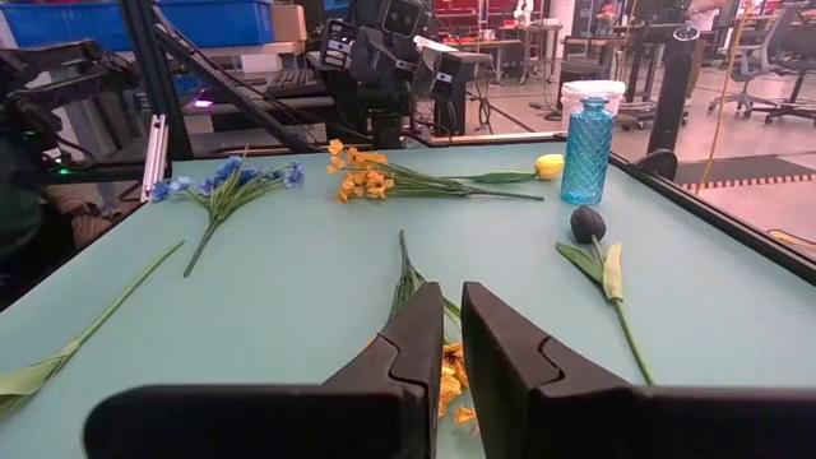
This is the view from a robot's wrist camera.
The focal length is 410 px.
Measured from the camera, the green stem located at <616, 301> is 0.36 m away.
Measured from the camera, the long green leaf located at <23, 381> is 0.30 m away.
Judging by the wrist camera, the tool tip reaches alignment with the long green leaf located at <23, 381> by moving down.
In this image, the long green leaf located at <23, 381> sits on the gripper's left.
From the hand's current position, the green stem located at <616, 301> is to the right.
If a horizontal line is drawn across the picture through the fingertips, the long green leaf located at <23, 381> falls below it.
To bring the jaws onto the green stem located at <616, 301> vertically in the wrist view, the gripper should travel 0.13 m down.
